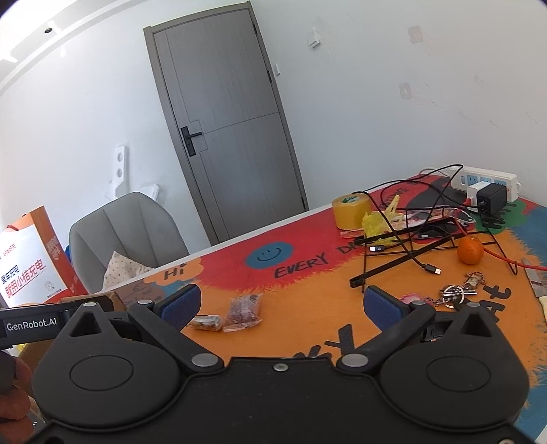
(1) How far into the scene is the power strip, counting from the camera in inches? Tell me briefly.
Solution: About 17.1 in.
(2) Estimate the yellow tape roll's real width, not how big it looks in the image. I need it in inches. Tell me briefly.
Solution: Close to 2.8 in.
